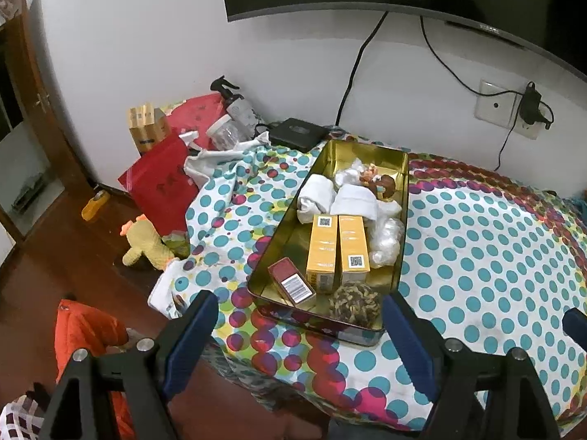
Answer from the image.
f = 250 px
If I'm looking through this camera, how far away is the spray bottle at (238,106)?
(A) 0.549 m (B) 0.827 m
A
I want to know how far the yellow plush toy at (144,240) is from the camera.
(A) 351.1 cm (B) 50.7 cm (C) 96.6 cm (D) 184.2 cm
B
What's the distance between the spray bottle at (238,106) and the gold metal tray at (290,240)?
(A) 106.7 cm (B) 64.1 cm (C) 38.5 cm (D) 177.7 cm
C
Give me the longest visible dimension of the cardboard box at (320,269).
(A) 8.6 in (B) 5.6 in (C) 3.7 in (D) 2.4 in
C
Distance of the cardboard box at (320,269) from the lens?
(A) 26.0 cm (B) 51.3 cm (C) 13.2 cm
A
